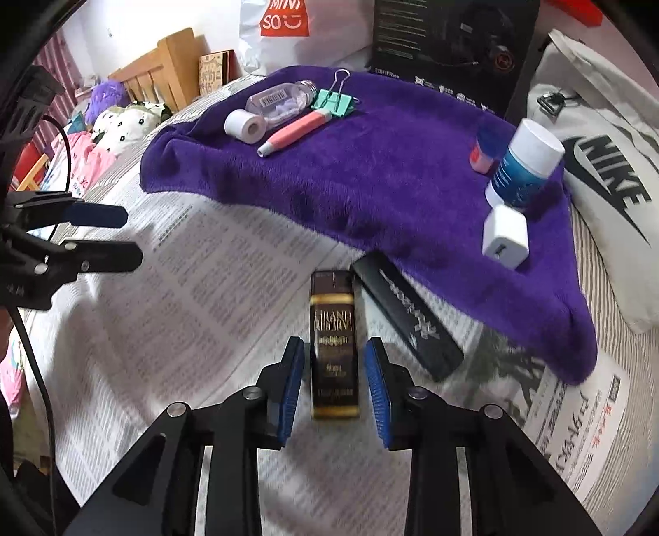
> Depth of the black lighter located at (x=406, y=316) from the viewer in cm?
12.2
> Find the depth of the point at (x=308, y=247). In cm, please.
15.4
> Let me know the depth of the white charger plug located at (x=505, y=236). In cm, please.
12.0
